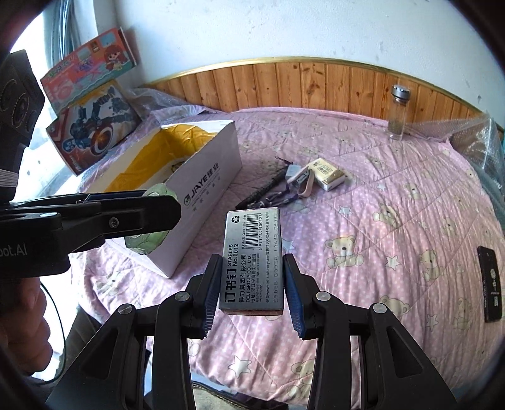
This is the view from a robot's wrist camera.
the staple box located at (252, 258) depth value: 11 centimeters
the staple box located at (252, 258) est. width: 4 centimeters
